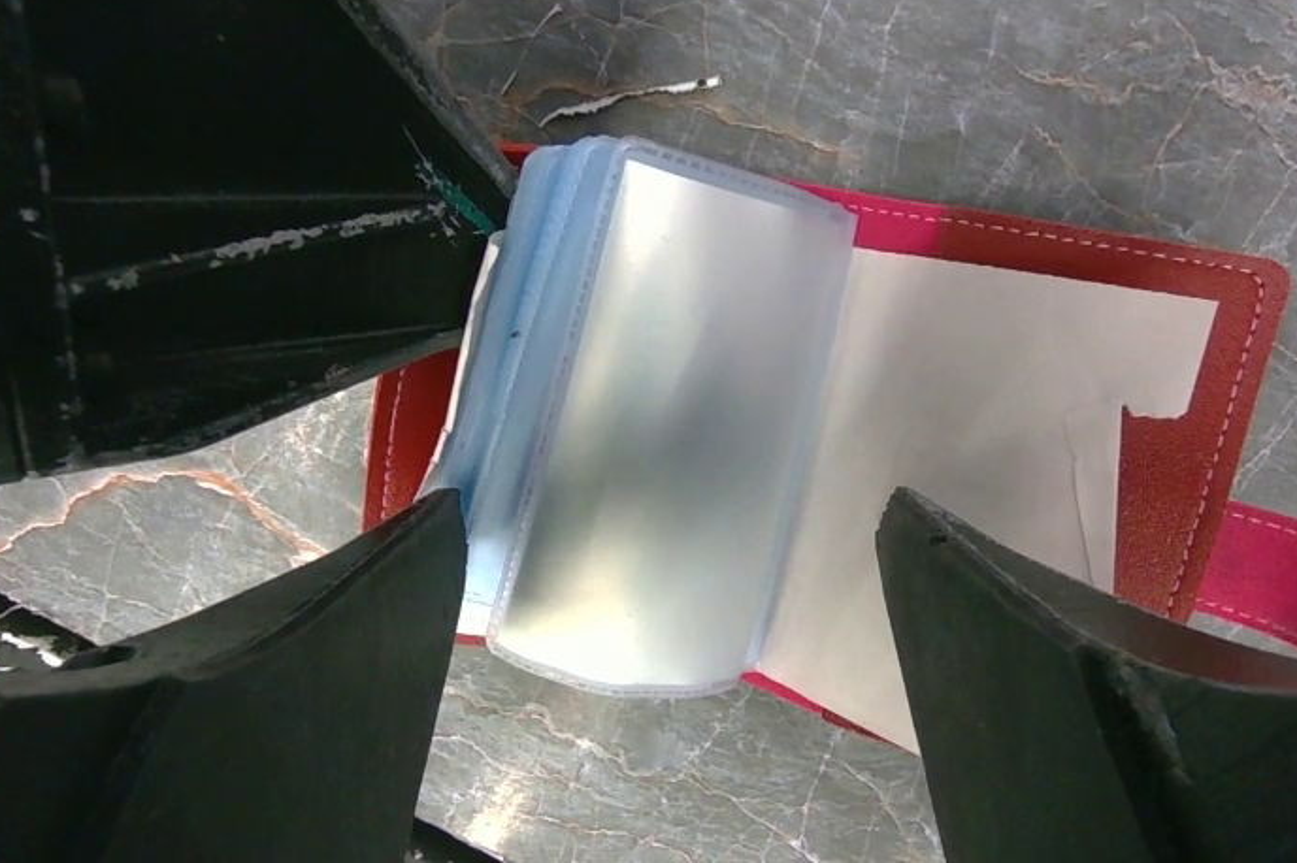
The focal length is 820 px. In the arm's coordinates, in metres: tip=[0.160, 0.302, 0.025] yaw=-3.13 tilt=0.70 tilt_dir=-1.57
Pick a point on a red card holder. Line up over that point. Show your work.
Red card holder: pixel (1275, 569)
Going straight down, the gripper lands at: (671, 504)
Offset right in the picture ≈ 0.108 m
Offset up in the picture ≈ -0.009 m
Picture right, in the arm's axes = (cos(yaw), sin(yaw)) = (cos(-3.13), sin(-3.13)) = (-1.000, -0.012)
Picture up, in the arm's axes = (-sin(yaw), cos(yaw)) = (0.012, -1.000)
Move = offset right × picture right + offset up × picture up = 0.108 × (-1.000, -0.012) + (-0.009) × (0.012, -1.000) = (-0.108, 0.008) m
Target = tip + move = (0.160, 0.302) + (-0.108, 0.008) = (0.052, 0.310) m
Distance to move = √((-0.108)² + 0.008²) = 0.108 m
Lined up before the move (within 0.02 m)? 0.108 ≥ 0.02, so no
